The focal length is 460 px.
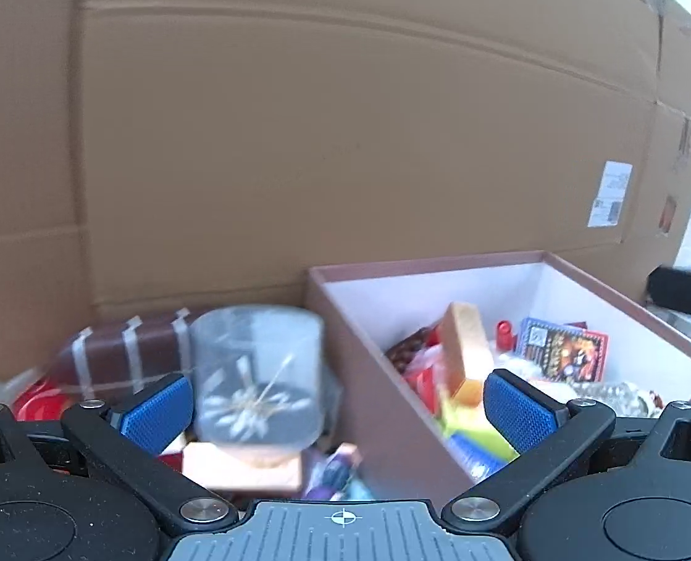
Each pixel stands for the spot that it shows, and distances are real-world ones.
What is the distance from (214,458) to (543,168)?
1.412 ft

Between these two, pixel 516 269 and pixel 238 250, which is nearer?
pixel 238 250

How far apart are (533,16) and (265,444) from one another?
451 millimetres

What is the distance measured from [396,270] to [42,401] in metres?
0.339

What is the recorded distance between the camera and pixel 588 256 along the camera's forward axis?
582 mm

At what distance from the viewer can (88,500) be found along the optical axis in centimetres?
5.7

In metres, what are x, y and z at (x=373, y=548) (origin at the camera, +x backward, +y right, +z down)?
(-0.053, 0.004, 0.035)

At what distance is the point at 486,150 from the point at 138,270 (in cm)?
33.2

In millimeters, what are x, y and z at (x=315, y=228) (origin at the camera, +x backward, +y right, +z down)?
(-381, -25, -43)

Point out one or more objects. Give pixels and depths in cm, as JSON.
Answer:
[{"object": "red packet", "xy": [40, 398], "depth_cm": 31.0}, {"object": "brown striped pouch", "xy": [130, 347], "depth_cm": 30.9}, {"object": "pink box", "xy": [371, 390], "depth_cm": 30.1}]

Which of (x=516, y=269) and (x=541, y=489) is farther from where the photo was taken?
(x=516, y=269)

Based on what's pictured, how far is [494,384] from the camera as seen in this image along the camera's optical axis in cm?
13.0

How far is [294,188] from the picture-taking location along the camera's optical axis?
1.172 feet

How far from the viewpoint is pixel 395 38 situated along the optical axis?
0.331 meters

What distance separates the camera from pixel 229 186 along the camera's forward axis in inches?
13.15

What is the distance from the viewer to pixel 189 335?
1.092ft

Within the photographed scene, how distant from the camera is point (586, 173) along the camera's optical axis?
1.647ft

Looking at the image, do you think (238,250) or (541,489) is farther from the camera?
(238,250)
